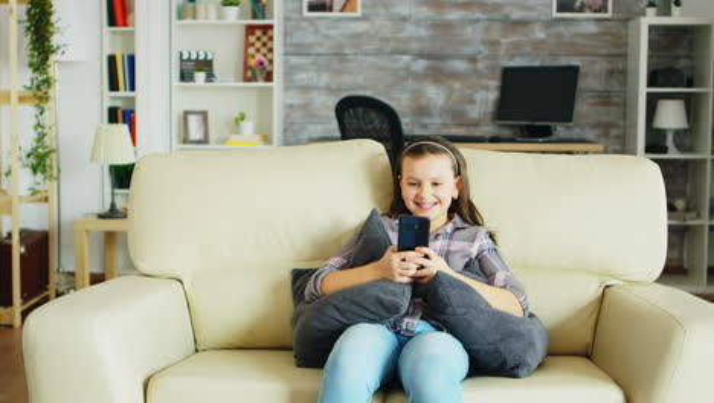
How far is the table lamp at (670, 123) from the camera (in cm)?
472.7
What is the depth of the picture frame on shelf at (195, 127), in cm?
498.4
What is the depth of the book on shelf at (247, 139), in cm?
481.6
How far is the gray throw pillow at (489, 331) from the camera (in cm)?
182.5
